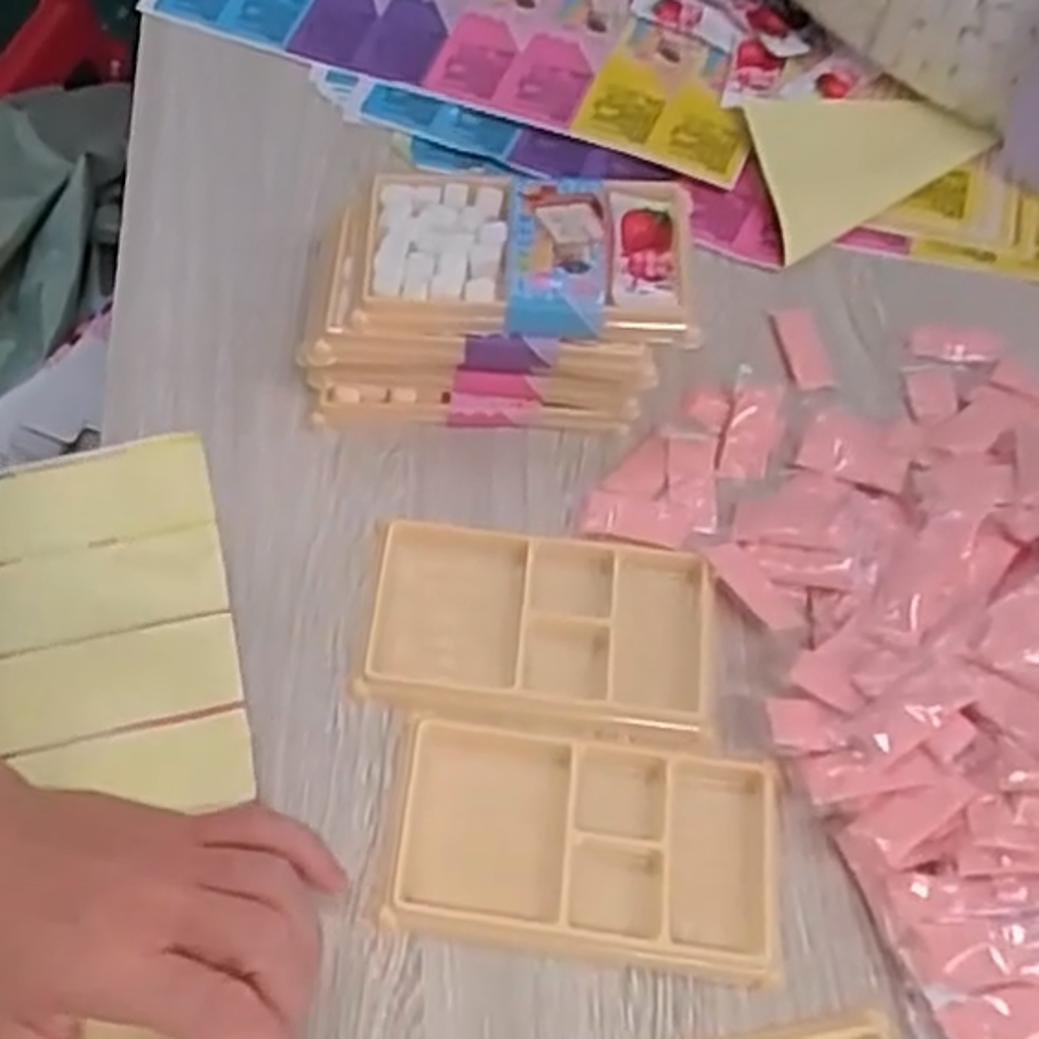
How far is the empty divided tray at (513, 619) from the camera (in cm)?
44.3
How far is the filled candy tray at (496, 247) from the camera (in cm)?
46.4
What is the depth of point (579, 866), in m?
0.400
